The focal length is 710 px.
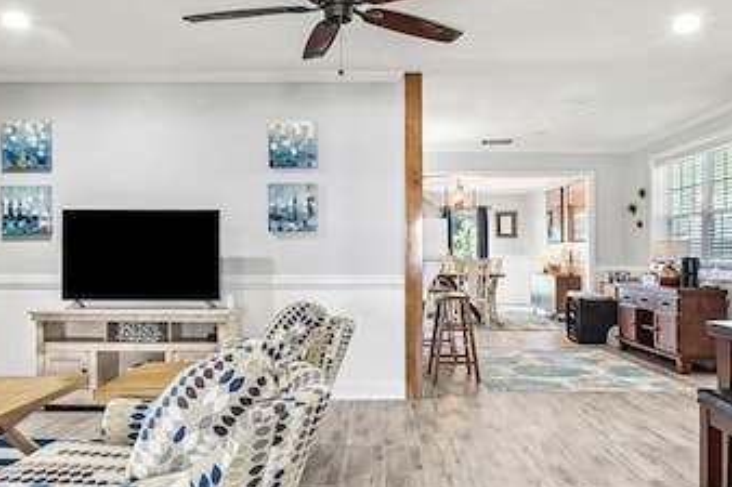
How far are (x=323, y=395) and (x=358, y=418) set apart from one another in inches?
122

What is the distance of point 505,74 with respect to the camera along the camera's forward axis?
5510mm

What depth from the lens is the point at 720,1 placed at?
382cm

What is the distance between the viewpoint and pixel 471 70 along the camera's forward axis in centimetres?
540

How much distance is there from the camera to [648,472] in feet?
11.2

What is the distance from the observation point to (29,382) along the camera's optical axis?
136 inches

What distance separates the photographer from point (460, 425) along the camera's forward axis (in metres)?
4.55

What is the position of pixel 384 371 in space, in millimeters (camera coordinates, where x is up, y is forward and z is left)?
(-990, 5468, -153)

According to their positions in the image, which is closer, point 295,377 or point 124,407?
point 295,377

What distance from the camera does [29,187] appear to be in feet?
18.8

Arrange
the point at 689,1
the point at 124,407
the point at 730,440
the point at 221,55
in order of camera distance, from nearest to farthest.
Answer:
the point at 124,407, the point at 730,440, the point at 689,1, the point at 221,55

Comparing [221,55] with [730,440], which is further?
[221,55]

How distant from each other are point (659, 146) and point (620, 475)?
6.02m

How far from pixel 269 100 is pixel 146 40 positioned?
1.08 m

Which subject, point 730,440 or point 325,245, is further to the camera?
point 325,245

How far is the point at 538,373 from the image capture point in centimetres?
640

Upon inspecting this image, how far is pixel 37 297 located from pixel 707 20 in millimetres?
5142

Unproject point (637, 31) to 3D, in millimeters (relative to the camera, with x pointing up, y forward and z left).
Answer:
(1332, 4386, -1713)

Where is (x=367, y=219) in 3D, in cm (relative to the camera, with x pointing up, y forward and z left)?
(18, 554, -2)

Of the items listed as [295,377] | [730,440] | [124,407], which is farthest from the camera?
[730,440]

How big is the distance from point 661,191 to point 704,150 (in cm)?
141

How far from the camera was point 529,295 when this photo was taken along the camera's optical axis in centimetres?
1417

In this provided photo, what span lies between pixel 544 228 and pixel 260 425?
12.6 meters
